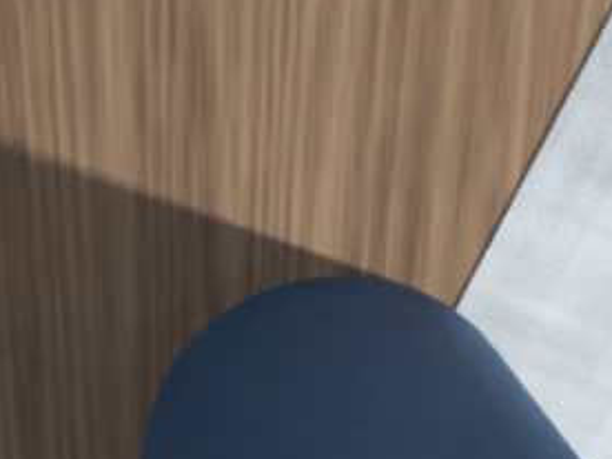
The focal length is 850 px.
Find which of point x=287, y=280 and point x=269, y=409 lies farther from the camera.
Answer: Point x=287, y=280
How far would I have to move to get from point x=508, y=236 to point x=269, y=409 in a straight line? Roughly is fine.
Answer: 7 cm
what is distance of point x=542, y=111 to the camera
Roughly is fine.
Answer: 15 cm
